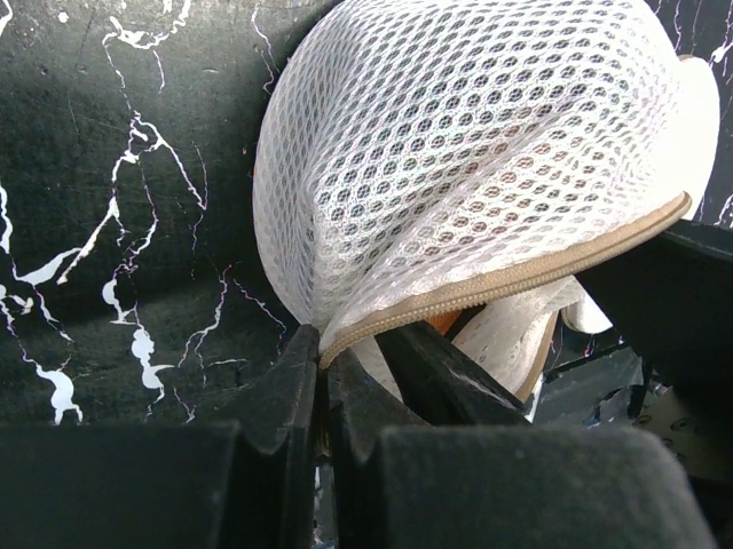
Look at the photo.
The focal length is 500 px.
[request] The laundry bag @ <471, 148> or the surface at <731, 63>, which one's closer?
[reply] laundry bag @ <471, 148>
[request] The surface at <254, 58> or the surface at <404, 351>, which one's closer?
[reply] surface at <404, 351>
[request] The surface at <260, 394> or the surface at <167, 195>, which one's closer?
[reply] surface at <260, 394>
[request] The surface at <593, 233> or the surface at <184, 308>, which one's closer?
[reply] surface at <593, 233>
